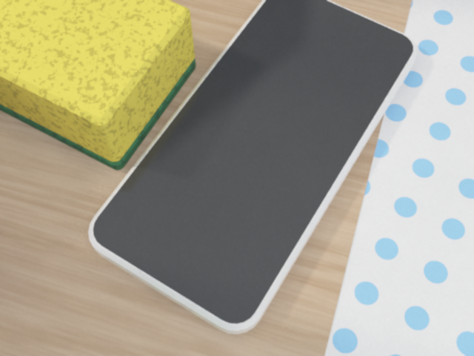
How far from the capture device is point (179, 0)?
0.952 ft

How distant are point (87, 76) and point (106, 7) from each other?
0.032 m

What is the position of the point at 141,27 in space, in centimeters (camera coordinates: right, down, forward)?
(-3.6, -5.7, 23.6)

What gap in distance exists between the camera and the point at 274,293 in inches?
8.68

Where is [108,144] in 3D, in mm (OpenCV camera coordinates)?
(-47, -12, 231)

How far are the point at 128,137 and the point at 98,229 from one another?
37 millimetres

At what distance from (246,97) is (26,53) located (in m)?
0.086

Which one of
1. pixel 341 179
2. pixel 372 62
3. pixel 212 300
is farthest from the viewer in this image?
pixel 372 62

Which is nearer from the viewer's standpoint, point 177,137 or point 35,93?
point 35,93

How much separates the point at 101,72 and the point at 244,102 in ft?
0.195

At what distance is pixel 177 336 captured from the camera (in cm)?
22.0

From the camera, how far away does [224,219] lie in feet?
0.758

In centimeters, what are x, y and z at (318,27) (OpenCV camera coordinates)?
(3.6, -6.5, 27.1)

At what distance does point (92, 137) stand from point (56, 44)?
37 mm

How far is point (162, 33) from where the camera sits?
0.769 feet

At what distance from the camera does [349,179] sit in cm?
24.7

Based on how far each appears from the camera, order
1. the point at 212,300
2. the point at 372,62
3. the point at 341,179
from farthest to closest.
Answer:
the point at 372,62, the point at 341,179, the point at 212,300

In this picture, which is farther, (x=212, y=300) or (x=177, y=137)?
(x=177, y=137)

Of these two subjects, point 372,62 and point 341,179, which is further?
point 372,62

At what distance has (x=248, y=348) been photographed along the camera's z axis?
0.715 feet

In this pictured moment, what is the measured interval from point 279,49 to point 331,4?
0.034 metres

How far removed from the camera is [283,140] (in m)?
0.246

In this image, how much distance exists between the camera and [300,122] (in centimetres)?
25.0
